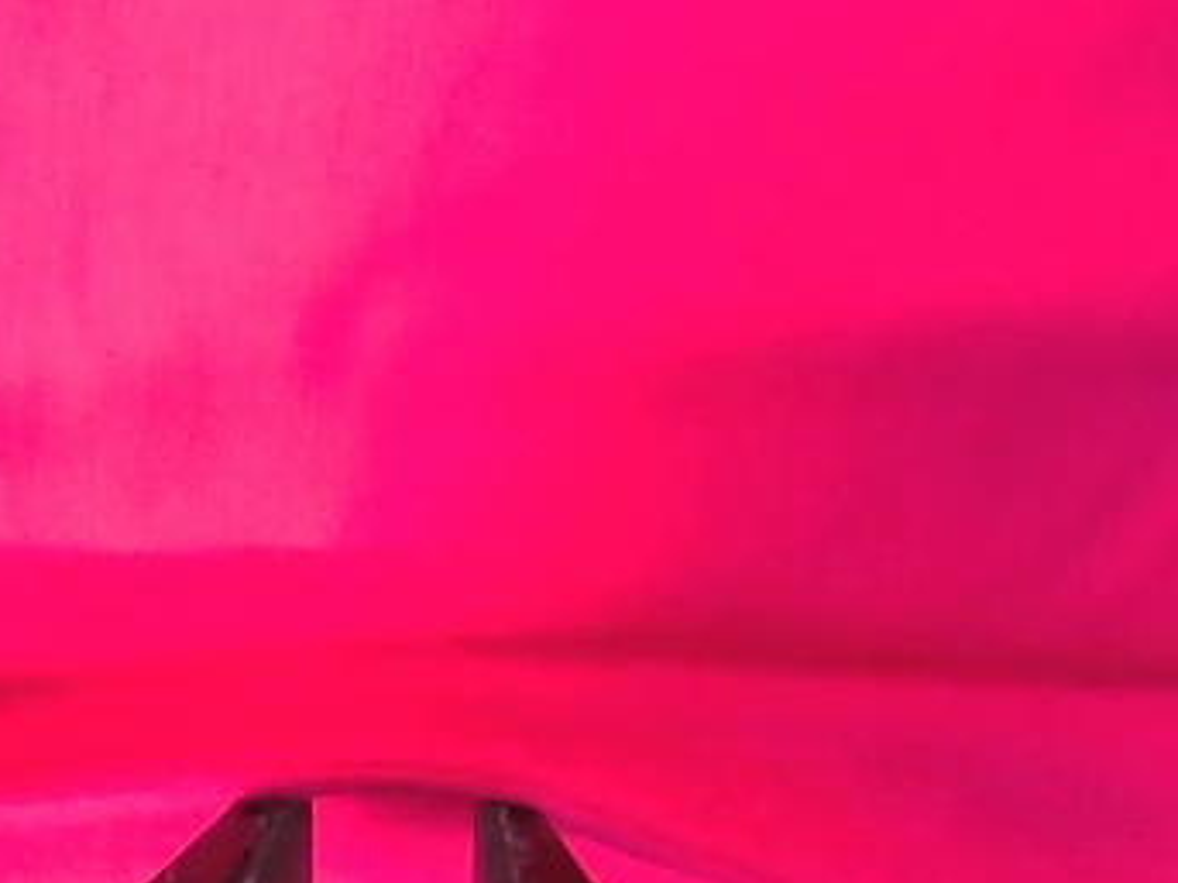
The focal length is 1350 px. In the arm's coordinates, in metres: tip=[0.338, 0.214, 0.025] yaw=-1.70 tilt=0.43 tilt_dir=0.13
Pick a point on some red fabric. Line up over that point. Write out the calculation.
Red fabric: at (788, 355)
Spot straight below the gripper: (392, 796)
Error right in the image ~ 0.039 m
Error up in the image ~ 0.049 m
Image right, in the arm's axes = (cos(yaw), sin(yaw)) = (cos(-1.70), sin(-1.70)) = (-0.129, -0.992)
Image up, in the arm's axes = (-sin(yaw), cos(yaw)) = (0.992, -0.129)
Move = error right * image right + error up * image up = 0.039 * (-0.129, -0.992) + 0.049 * (0.992, -0.129) = (0.044, -0.045) m
Target = tip + move = (0.338, 0.214) + (0.044, -0.045) = (0.382, 0.169) m
Length of the move = sqrt(0.044**2 + (-0.045)**2) = 0.063 m
Lined up before the move (within 0.02 m)? 0.063 >= 0.02, so no
